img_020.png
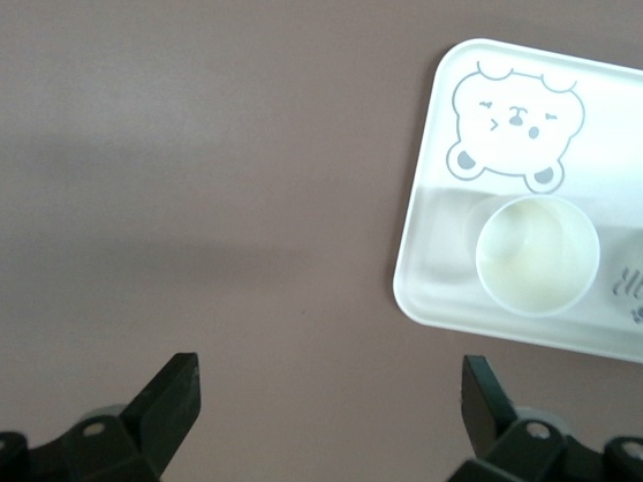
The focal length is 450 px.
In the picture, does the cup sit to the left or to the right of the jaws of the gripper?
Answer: right
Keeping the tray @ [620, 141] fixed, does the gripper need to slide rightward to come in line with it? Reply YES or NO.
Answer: YES
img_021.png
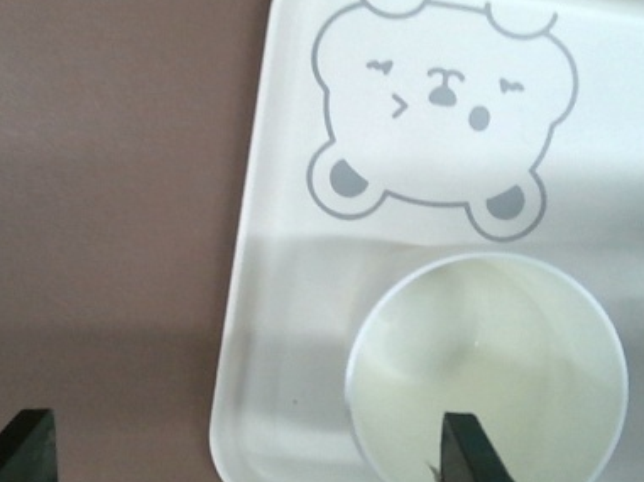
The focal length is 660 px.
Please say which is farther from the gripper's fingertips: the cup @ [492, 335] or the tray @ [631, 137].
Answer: the tray
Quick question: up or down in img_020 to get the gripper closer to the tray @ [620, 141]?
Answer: up
